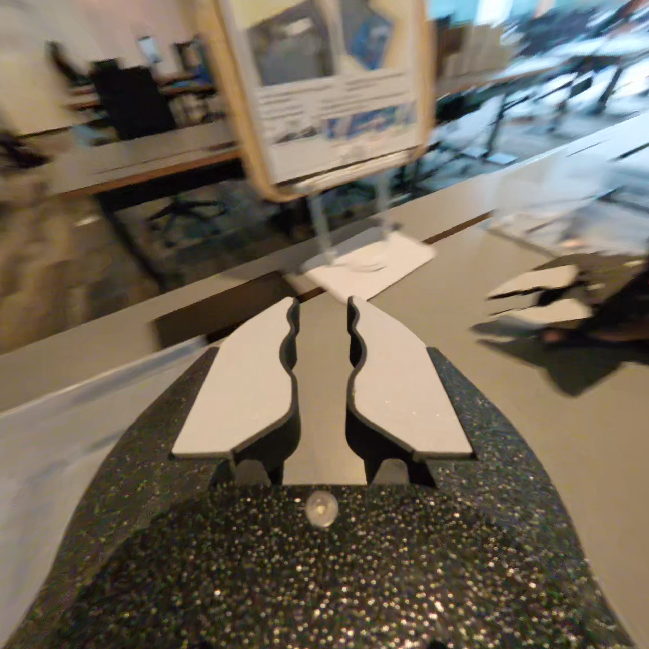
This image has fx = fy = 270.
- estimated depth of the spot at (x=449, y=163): 2.89 meters
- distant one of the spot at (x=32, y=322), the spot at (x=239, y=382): The spot at (x=32, y=322)
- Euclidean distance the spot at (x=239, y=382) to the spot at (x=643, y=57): 5.13 meters
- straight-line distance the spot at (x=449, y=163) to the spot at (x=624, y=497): 3.40 meters
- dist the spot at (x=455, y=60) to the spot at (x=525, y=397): 2.75 meters
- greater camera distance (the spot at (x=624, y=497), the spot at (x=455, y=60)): The spot at (x=455, y=60)
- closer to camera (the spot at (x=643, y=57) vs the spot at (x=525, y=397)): The spot at (x=525, y=397)
